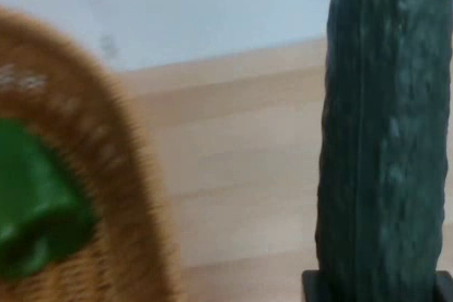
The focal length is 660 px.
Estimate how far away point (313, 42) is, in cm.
43.6
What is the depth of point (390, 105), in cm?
15.3
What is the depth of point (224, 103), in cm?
42.5
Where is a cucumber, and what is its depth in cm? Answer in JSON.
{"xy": [383, 163], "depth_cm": 15.4}
